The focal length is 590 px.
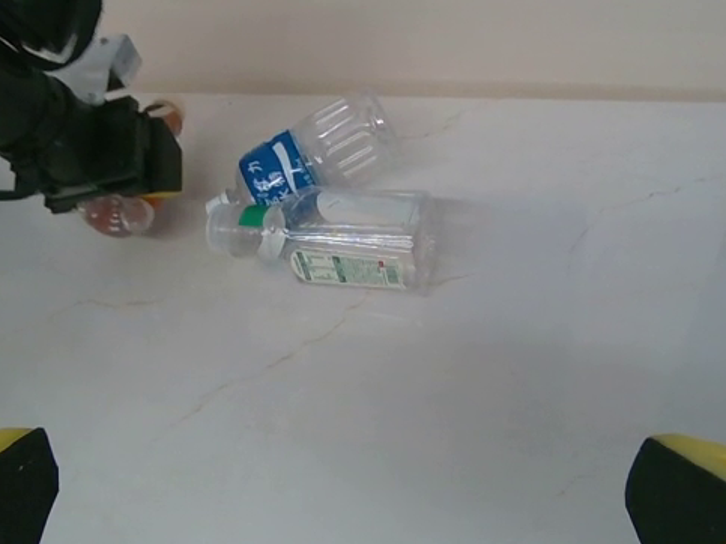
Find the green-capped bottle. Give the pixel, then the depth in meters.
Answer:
[358,239], 0.381 meters

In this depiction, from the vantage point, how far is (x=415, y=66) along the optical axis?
0.55 metres

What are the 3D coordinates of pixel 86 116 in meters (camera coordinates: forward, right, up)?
(0.376, -0.183, 0.103)

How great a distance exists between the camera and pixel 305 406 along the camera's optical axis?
361 mm

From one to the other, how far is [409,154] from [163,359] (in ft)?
0.86

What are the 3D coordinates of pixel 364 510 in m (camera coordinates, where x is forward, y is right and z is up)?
(0.315, 0.001, -0.125)

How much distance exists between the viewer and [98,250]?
1.613 feet

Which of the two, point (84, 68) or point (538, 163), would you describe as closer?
point (84, 68)

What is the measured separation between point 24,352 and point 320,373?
231 mm

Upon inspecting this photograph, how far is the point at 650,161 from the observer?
1.479 ft

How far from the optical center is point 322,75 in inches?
23.18

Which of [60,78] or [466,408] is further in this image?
[60,78]

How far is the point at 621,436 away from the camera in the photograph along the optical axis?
31.9 cm

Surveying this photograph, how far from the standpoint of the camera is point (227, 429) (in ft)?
1.18

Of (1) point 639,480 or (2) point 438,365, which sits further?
(2) point 438,365

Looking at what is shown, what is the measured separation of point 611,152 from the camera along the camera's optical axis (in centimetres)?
46.5

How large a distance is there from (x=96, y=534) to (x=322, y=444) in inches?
5.35

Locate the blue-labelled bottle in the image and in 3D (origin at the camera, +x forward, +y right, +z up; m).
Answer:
(313, 149), at (0.439, -0.037, 0.092)

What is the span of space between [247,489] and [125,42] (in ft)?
1.04
